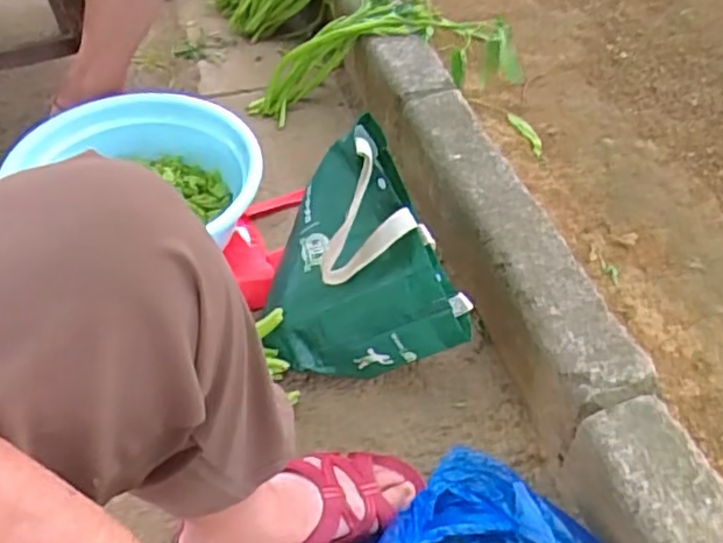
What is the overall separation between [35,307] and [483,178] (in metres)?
0.653

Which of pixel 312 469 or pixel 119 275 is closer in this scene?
pixel 119 275

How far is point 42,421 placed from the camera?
0.289 meters

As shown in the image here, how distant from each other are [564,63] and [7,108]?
94.8cm

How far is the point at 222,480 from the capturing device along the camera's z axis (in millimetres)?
460

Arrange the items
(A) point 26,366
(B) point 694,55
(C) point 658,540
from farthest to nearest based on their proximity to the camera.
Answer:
(B) point 694,55 > (C) point 658,540 > (A) point 26,366

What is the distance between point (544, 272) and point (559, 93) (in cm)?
55.3

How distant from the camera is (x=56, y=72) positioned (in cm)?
103.8

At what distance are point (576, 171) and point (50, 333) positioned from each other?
35.92 inches

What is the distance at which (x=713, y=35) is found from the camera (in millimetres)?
1361

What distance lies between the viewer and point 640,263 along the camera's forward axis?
93.1 centimetres

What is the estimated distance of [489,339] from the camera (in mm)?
860

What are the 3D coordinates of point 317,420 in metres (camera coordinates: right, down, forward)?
(-0.049, 0.165, 0.772)

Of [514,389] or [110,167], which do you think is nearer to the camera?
[110,167]

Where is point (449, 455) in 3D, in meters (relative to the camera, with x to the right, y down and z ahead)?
(0.092, 0.191, 0.722)

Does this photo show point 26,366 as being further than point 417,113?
No

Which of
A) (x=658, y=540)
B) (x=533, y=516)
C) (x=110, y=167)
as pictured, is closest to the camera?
(x=110, y=167)

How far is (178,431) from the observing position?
35.1cm

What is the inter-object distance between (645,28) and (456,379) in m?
0.929

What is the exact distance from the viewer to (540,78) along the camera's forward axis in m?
1.214

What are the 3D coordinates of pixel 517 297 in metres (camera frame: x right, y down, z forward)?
(0.170, 0.029, 0.754)

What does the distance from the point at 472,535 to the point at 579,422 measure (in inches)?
5.94

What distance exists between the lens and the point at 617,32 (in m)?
1.349
